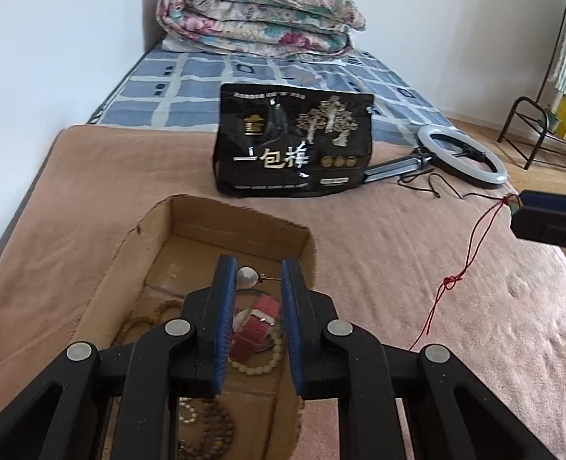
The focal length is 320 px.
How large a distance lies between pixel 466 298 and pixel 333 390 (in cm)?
39.3

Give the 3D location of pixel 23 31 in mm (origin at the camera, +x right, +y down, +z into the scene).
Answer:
(-356, -260, 268)

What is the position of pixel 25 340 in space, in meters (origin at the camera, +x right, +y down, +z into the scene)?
(-0.247, 0.122, 0.229)

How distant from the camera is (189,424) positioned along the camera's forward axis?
225mm

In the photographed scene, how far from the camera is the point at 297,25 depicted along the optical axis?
0.966 meters

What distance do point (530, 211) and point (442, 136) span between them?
2.349 feet

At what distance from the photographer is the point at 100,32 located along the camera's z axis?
534 millimetres

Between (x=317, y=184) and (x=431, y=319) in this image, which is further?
(x=317, y=184)

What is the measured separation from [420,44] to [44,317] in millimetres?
1979

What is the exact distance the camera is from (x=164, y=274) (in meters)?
0.326

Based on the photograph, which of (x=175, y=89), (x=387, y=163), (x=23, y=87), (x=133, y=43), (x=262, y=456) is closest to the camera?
(x=262, y=456)

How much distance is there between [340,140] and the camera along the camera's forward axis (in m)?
0.461

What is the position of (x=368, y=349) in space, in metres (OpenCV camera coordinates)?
(0.022, 0.031, 0.078)

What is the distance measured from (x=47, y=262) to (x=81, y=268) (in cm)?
4.6

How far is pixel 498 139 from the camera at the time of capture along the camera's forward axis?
178.7cm

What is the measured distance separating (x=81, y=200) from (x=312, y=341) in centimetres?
41.2

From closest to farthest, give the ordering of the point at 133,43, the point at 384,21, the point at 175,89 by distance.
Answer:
the point at 175,89
the point at 133,43
the point at 384,21

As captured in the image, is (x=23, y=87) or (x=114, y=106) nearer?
(x=23, y=87)

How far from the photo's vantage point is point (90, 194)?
389 millimetres

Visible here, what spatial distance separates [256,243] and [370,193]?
24.2 centimetres

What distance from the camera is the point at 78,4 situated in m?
0.397

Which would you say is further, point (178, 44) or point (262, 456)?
point (178, 44)

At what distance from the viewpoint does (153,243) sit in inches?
12.87
